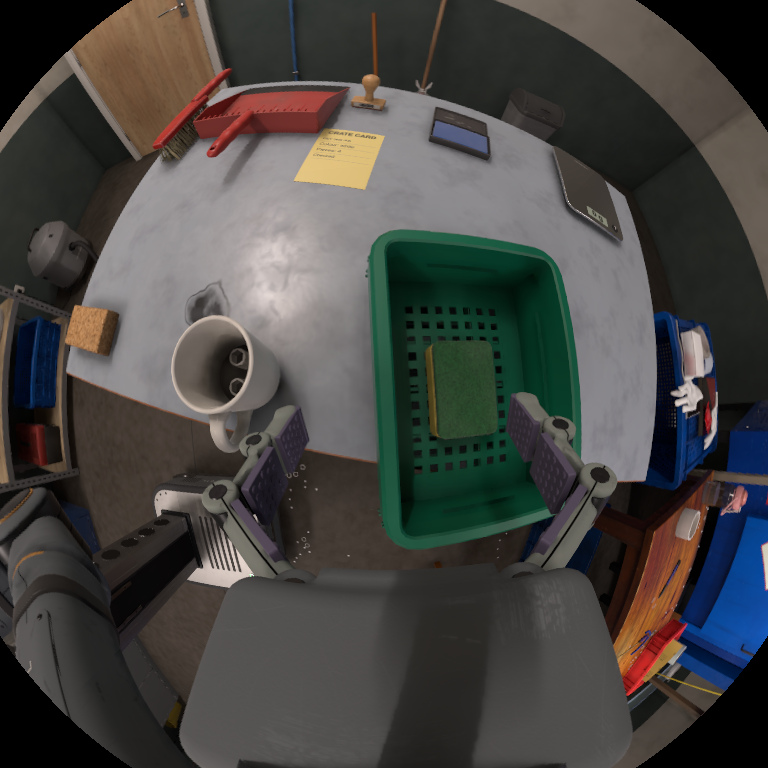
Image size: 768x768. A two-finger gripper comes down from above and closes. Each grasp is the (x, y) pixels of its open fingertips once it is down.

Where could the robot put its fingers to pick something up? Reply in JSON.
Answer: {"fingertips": [[237, 415], [259, 335]]}

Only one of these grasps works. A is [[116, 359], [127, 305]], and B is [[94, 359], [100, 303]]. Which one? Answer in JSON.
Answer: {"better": "B", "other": "misses"}

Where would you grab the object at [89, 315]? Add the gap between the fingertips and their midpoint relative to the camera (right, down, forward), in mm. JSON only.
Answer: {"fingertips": [[87, 357], [101, 304]], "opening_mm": 82, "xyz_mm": [-436, -80, 245]}

